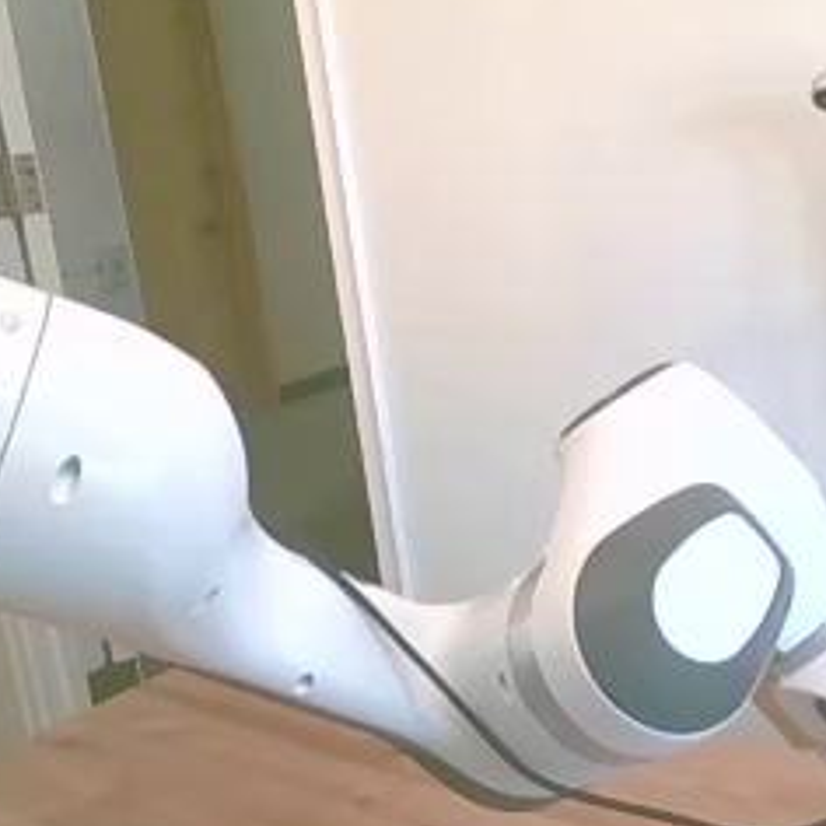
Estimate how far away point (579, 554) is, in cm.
53.2
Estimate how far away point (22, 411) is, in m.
0.429
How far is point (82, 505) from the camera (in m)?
0.432
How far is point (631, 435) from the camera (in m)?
0.573
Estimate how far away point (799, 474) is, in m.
0.593
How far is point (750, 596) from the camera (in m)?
0.533
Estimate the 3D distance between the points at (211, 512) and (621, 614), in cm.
15.7
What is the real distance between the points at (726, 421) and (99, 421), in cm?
27.4
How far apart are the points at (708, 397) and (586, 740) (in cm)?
15.7
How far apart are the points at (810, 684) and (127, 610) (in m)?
0.284
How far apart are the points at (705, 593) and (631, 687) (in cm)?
4.7
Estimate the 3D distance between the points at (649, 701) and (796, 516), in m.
0.121
